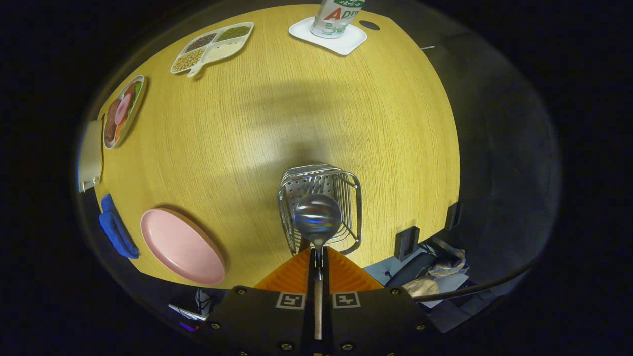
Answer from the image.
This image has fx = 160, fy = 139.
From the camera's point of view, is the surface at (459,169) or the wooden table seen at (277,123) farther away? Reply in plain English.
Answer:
It would be the surface at (459,169).
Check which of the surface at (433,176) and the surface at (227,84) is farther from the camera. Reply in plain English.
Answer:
My answer is the surface at (433,176).
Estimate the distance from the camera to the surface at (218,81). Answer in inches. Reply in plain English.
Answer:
Somewhere near 7.3in.
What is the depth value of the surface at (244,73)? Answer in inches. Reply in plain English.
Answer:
That's 7.5in.
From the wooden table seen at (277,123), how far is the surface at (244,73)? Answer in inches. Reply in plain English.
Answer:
Around 5.0in, point to point.
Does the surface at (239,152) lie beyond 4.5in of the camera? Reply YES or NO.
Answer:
YES.
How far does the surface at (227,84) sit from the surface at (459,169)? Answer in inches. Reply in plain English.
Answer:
~22.3in
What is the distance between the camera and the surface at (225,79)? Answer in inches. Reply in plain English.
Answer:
7.3in from the camera.
